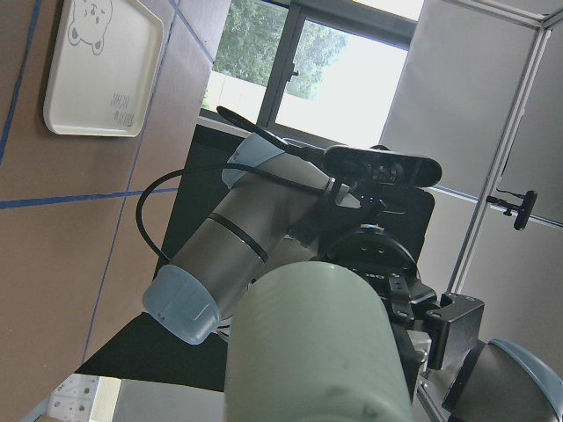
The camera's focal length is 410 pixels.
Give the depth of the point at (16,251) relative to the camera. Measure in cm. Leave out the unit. 55.1
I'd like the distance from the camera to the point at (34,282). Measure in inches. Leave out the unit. 24.4
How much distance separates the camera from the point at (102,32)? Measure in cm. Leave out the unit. 59.3
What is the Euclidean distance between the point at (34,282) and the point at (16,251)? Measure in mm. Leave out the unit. 89
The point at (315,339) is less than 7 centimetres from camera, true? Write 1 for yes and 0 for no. 0
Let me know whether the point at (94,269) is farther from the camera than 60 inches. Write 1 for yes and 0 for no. 0
